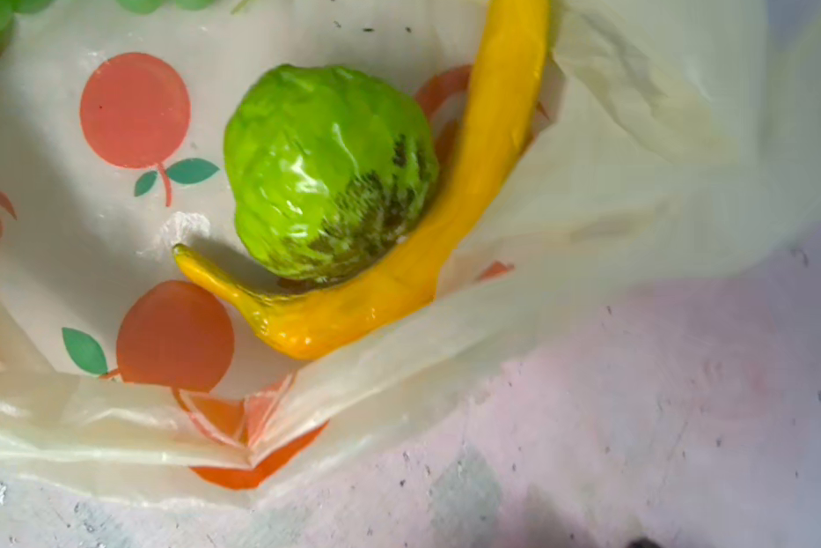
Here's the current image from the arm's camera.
If the gripper were lined up over the green bumpy fruit at pixel x=322, y=170 but meant to reach the banana, which way should it shift in the image, left or right?
Answer: right
Project the centers of the green bumpy fruit at pixel x=322, y=170 and the banana onto the image's horizontal axis. Which end of the resulting interval, right or left, comes from the green bumpy fruit at pixel x=322, y=170?
Answer: left
